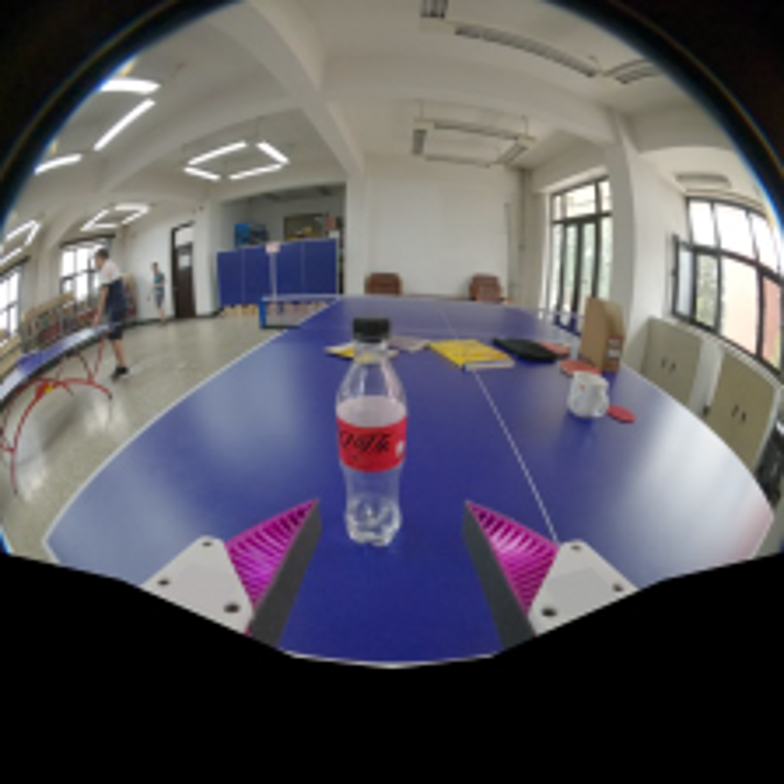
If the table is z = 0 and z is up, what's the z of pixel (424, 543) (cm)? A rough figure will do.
It's 0 centimetres up.

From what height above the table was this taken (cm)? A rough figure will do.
It's 28 centimetres up.

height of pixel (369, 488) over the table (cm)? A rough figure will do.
It's 9 centimetres up.

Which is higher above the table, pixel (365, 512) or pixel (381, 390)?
Pixel (381, 390) is higher.

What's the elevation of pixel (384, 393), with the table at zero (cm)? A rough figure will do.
Its height is 18 centimetres.

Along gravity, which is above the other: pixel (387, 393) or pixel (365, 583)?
It's pixel (387, 393).

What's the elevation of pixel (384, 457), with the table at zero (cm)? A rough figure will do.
Its height is 13 centimetres.

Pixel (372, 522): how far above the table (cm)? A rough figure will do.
Its height is 4 centimetres.

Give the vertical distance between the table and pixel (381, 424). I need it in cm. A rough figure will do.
Its height is 16 centimetres.

